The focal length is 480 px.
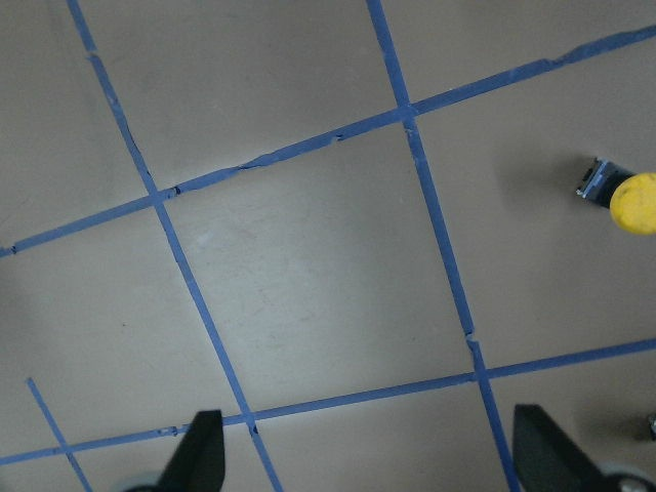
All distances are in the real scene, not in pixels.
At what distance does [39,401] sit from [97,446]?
8.5 centimetres

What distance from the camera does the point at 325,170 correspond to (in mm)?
398

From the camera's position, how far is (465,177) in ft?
1.24

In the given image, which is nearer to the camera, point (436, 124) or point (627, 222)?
point (627, 222)

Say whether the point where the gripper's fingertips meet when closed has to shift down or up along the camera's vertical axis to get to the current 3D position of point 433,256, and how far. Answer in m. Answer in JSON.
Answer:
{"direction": "up", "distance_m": 0.049}

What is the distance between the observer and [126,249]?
46.0cm

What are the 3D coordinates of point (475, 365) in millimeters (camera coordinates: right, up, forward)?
(129, -106, 425)

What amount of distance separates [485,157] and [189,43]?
0.26 meters

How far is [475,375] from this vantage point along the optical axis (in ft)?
1.41

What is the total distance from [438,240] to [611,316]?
153 mm

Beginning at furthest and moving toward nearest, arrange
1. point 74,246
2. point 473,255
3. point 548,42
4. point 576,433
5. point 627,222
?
point 74,246 → point 576,433 → point 473,255 → point 548,42 → point 627,222

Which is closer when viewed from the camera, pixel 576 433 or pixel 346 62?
pixel 346 62

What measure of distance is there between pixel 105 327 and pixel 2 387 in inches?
7.00

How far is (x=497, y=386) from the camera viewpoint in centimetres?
42.7

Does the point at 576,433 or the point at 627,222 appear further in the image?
the point at 576,433

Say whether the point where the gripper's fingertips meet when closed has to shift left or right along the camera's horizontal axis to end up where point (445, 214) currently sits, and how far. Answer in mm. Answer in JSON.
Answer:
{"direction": "right", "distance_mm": 82}

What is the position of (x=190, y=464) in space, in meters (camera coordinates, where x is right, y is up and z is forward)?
(-0.033, -0.052, 0.114)

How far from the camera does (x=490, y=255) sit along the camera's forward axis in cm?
39.2

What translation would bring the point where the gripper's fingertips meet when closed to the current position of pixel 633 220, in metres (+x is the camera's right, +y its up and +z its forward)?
(0.174, 0.073, 0.130)

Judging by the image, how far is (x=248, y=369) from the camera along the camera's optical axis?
18.70 inches

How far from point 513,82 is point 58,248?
442 millimetres

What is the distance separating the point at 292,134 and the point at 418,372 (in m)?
0.24

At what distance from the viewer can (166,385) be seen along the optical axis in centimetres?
50.2

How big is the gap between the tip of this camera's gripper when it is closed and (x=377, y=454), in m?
0.35

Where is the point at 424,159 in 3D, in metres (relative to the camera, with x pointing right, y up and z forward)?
(0.075, 0.069, 0.379)

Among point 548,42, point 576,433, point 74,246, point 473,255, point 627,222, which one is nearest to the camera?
point 627,222

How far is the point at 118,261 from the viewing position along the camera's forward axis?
46.7 cm
